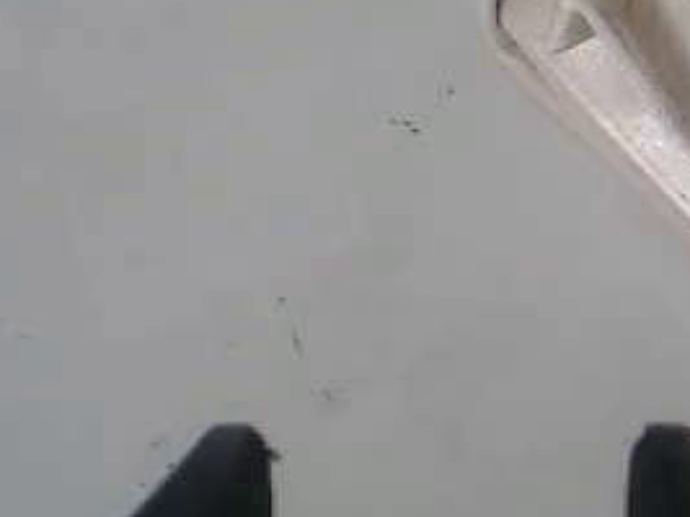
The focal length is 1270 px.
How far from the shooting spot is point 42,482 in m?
0.25

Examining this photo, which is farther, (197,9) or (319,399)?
(197,9)

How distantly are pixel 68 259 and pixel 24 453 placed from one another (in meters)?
0.05

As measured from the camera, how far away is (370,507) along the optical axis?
0.23 meters

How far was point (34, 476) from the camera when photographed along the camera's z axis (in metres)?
0.25

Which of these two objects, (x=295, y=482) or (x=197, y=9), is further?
(x=197, y=9)

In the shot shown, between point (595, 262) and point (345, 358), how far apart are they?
56 millimetres

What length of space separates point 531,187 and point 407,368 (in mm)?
54

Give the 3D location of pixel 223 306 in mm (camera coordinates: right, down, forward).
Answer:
(-25, 10, 271)

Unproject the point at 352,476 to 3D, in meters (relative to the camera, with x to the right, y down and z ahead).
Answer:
(0.002, 0.040, 0.240)

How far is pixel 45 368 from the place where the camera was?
26.8 centimetres

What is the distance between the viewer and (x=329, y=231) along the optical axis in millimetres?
280

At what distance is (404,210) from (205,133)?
5.8 cm

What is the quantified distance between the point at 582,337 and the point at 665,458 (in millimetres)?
144

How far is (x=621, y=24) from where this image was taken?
27.0 cm

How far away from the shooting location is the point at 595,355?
248 mm

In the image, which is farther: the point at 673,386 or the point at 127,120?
the point at 127,120

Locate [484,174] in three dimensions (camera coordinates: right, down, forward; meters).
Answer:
(0.032, -0.019, 0.285)

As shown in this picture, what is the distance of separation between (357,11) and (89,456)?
13.9 centimetres

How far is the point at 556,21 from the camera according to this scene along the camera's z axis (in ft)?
0.91

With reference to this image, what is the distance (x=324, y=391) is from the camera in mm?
253
